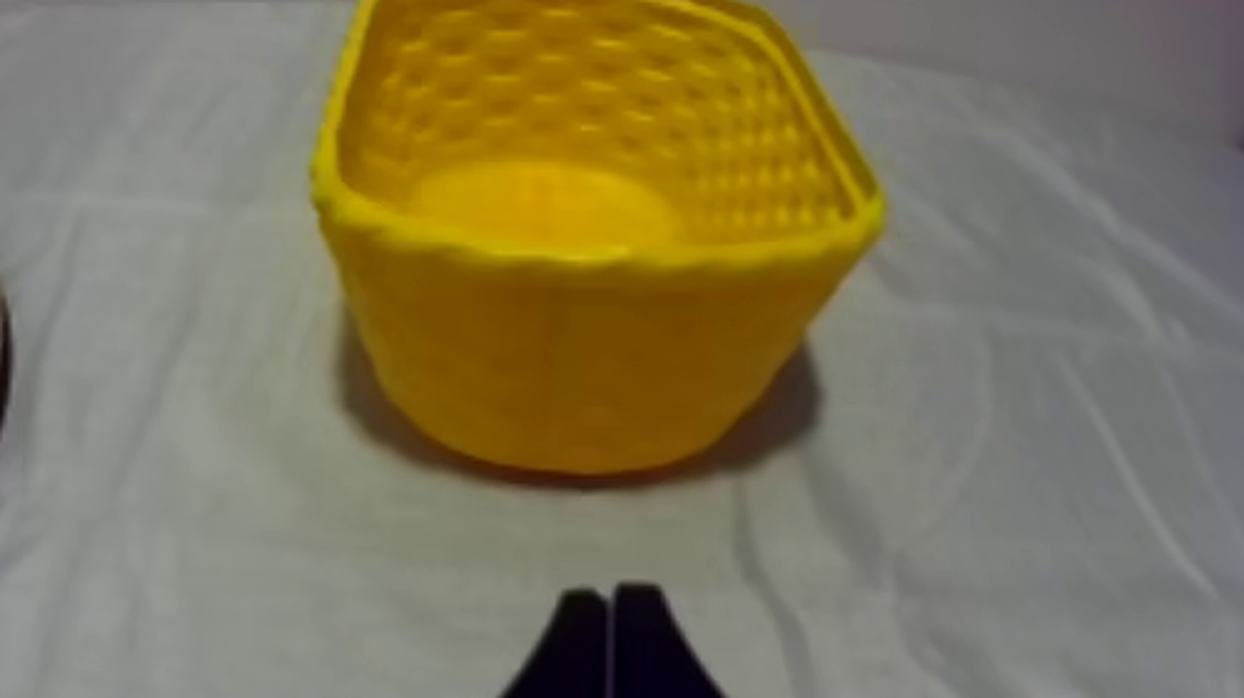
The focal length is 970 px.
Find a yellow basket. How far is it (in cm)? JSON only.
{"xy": [599, 200], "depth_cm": 45.3}
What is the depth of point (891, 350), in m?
0.418
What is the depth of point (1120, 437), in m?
0.404
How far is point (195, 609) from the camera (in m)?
0.273
